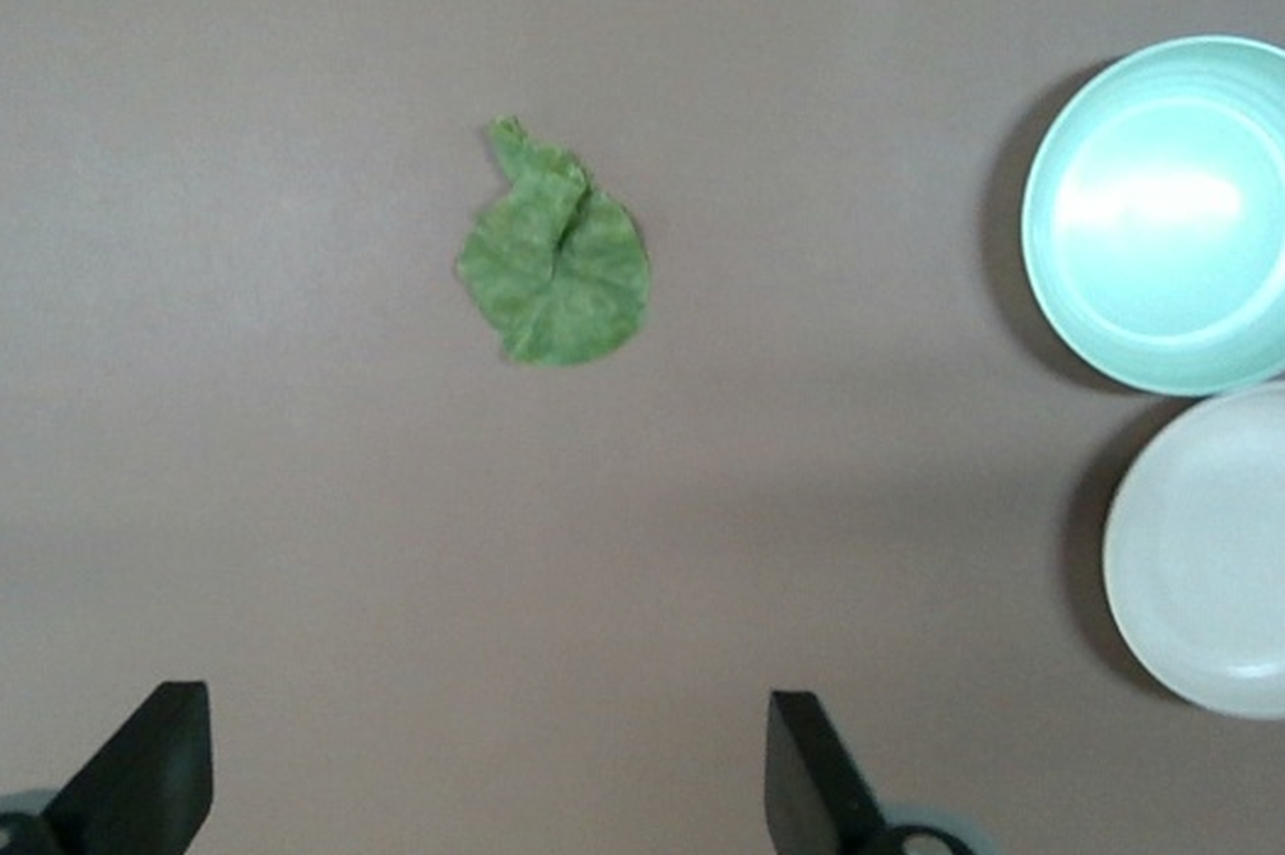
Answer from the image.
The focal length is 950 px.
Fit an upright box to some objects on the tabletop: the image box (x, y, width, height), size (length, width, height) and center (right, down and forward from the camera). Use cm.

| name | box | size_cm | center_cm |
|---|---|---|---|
| green leaf | [457, 117, 193, 247] | [13.8, 10.3, 1.8] | [-5.9, -10.0, 54.3] |

